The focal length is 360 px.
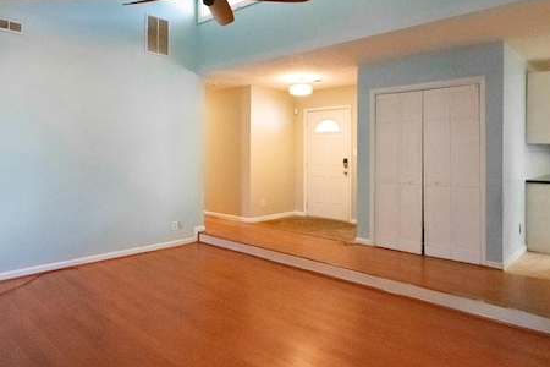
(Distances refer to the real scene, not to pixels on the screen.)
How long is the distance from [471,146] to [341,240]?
2.11 m

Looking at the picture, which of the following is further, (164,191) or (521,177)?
(164,191)

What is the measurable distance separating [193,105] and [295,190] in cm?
286

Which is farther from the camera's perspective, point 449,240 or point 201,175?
point 201,175

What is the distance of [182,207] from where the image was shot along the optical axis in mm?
5594

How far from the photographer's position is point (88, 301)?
348 cm

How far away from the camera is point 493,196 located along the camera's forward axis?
397cm

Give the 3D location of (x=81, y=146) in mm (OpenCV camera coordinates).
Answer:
(-2407, -471, 4477)

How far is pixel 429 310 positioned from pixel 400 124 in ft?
7.62

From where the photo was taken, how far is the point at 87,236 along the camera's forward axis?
4.65 metres

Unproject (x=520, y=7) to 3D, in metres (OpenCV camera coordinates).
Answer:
(2.01, -1.44, 2.90)

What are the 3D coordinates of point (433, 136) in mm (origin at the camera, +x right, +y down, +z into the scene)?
(1923, -580, 4392)

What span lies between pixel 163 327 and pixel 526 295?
3090mm

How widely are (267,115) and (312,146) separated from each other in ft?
3.59

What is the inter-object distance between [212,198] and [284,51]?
3790mm

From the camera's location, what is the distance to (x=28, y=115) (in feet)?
13.2

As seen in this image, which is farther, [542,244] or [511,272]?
[542,244]

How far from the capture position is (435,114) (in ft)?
14.2

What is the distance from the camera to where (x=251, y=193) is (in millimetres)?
6651

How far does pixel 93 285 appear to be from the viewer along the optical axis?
3898mm

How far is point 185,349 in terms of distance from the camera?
8.66 ft

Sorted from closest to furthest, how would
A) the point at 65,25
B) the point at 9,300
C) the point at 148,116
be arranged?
1. the point at 9,300
2. the point at 65,25
3. the point at 148,116

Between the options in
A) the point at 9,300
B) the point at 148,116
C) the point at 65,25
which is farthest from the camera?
the point at 148,116
